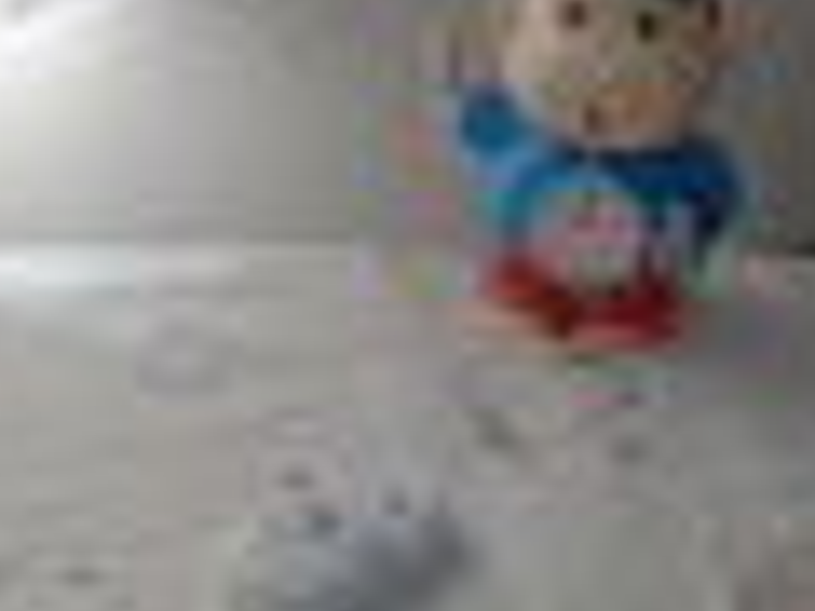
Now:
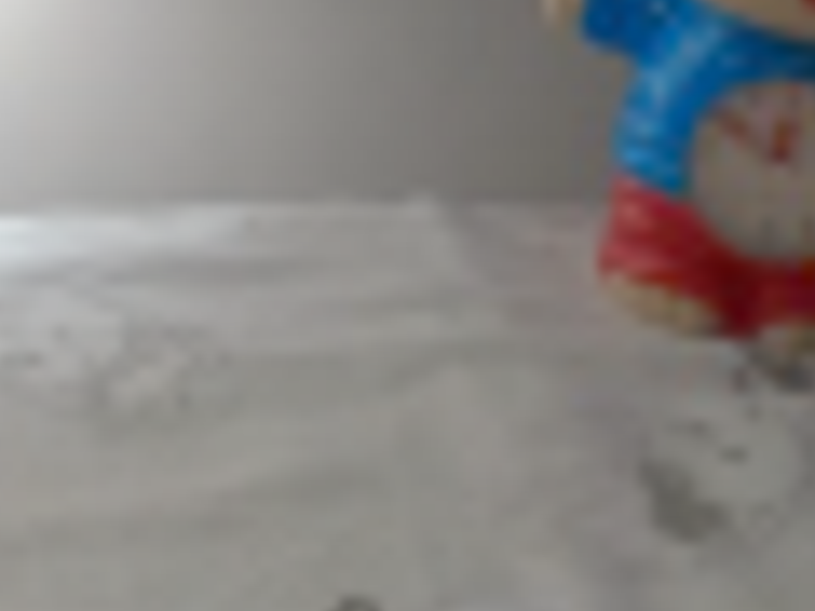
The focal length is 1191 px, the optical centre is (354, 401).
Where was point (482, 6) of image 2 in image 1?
[423, 94]
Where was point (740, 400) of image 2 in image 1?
[548, 374]
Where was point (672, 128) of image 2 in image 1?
[516, 203]
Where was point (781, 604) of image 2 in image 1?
[547, 487]
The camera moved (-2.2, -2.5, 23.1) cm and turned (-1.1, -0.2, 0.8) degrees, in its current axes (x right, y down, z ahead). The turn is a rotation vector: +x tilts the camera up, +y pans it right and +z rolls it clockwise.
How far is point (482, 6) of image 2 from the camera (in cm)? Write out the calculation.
In image 1: (423, 94)
Lens distortion: too large to triangulate
Estimated depth ≈ 68.1 cm
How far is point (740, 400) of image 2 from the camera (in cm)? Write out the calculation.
In image 1: (548, 374)
Lens distortion: too large to triangulate
Estimated depth ≈ 37.2 cm
